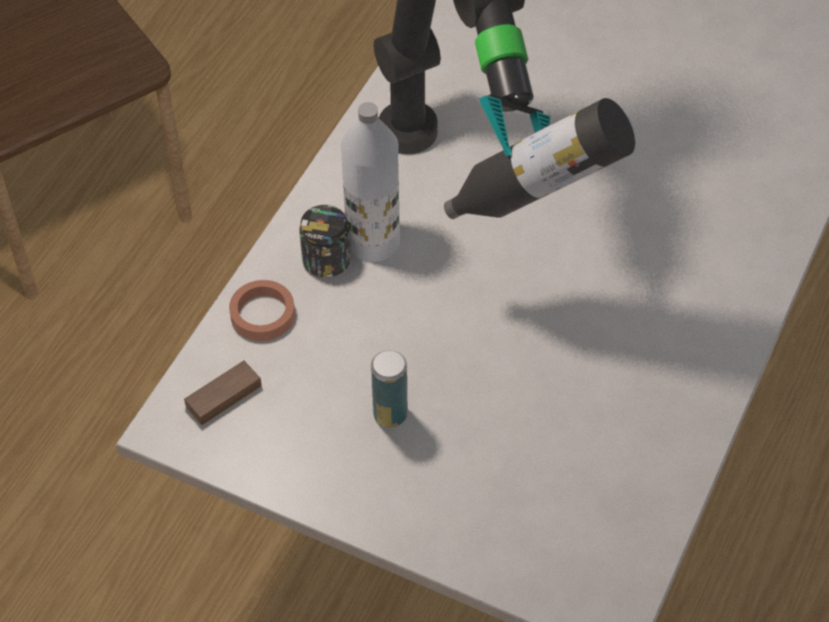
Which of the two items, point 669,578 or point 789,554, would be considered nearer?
point 669,578

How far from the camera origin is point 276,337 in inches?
101.91

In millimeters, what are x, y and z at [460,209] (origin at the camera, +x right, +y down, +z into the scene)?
(68, -151, 2456)

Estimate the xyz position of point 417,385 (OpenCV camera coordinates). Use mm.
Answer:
(4, 115, 2534)

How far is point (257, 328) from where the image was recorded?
2571 mm

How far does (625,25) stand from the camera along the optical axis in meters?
3.002

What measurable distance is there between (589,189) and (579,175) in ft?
1.458

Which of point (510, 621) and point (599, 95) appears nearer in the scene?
point (510, 621)

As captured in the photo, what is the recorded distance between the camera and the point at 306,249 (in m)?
2.614

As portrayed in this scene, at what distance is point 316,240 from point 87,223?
1.240 metres

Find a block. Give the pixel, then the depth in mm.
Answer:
(223, 392), 2501 mm

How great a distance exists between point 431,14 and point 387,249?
0.383 meters

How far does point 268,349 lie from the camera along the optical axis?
2.576 meters

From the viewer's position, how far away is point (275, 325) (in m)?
2.574

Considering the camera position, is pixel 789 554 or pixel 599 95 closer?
pixel 599 95

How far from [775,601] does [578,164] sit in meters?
1.197

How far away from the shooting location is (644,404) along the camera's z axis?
8.240ft

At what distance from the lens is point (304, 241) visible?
2.602 meters
